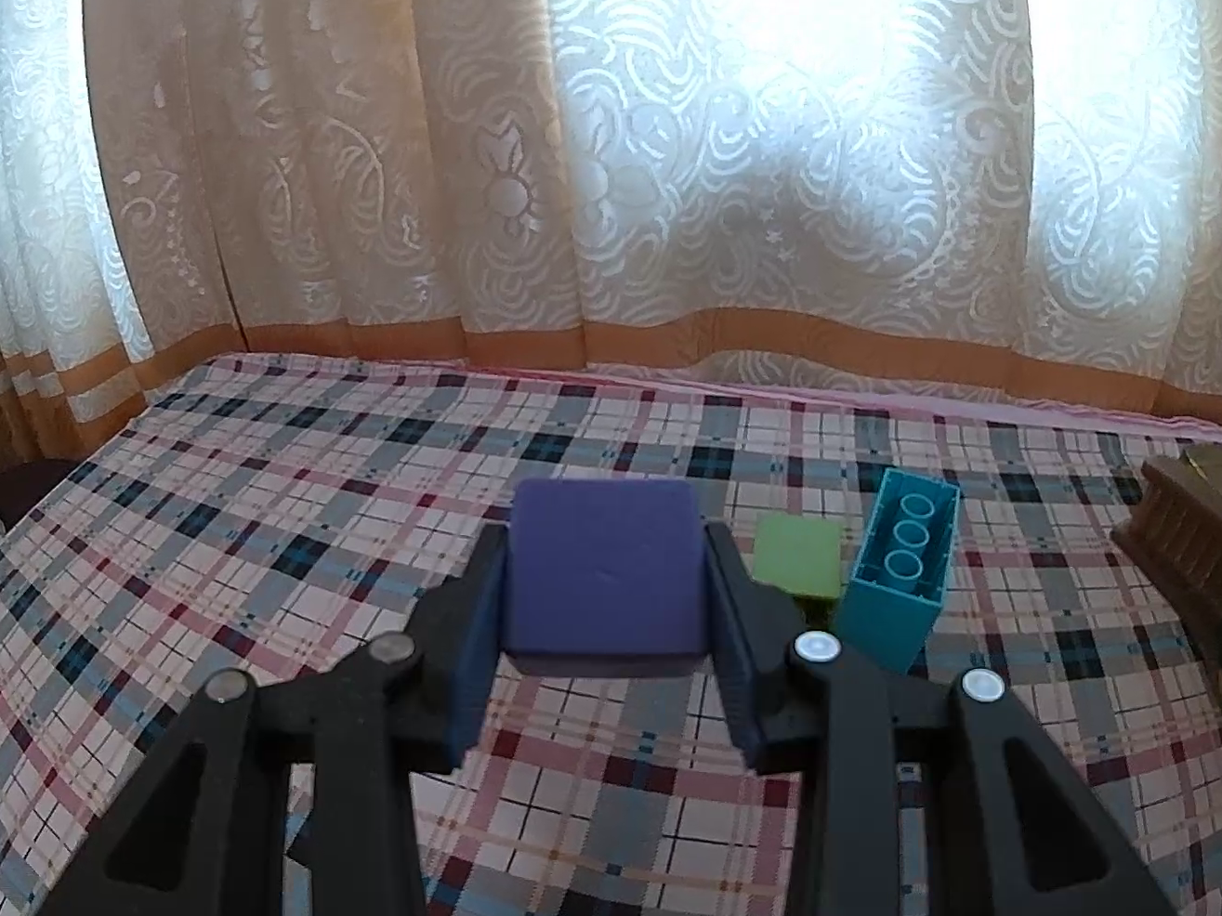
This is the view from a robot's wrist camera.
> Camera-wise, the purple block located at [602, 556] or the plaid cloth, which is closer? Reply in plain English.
Going with the purple block.
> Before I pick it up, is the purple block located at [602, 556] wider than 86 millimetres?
no
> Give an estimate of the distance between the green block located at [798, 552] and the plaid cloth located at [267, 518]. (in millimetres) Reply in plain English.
It's about 246 millimetres.
